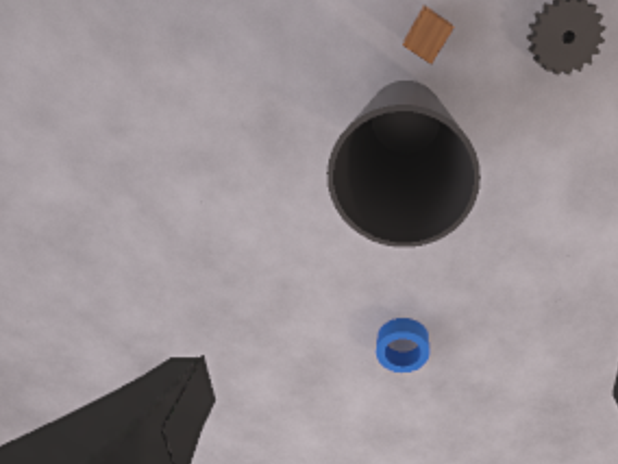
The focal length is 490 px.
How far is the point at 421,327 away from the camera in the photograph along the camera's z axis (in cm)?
41.7

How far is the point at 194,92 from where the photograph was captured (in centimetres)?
36.3

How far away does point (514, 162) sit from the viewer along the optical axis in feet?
1.10

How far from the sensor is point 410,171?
1.063 feet

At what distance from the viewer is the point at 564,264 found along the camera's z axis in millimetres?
368

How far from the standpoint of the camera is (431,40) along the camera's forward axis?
0.29m

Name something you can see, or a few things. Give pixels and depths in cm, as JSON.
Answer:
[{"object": "gear", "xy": [577, 40], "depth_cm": 27.7}, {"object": "block", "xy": [427, 35], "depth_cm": 28.6}, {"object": "cup", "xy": [403, 168], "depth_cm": 32.8}]

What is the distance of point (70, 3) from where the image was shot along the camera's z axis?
1.152ft
